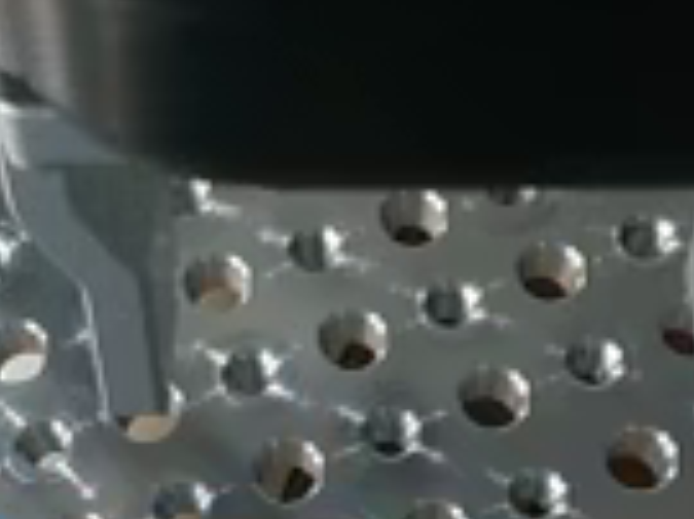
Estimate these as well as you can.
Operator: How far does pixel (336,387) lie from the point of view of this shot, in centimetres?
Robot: Close to 20.3 cm.
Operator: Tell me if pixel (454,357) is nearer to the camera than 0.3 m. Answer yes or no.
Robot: Yes.
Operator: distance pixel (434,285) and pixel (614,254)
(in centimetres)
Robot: My estimate is 2.5 cm.
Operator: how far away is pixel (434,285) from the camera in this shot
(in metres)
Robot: Its depth is about 0.209 m.
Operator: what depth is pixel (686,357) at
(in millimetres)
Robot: That's 204 mm.
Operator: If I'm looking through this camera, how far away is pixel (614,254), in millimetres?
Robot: The depth is 211 mm.
